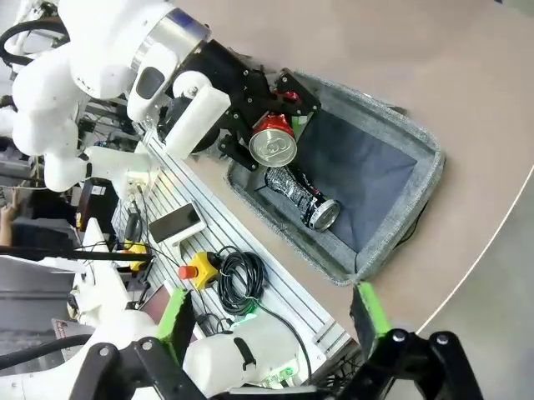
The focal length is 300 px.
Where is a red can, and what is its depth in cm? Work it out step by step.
Pixel: (274, 143)
Edges: (272, 113), (272, 167)
Apparent size = 167 - 113 = 54 px
Physical size ~ 6.2 cm
Distance = focal length * physical size / apparent size = 300 * 6.2 / 54 = 34.4 cm
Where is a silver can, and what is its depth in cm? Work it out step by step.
Pixel: (301, 197)
Edges: (267, 169), (332, 223)
Apparent size = sqrt((332 - 267)**2 + (223 - 169)**2) = 85 px
Physical size ~ 13.3 cm
Distance = focal length * physical size / apparent size = 300 * 13.3 / 85 = 46.9 cm
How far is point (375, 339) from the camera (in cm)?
9.8
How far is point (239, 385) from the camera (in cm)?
49.6
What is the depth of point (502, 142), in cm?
31.7
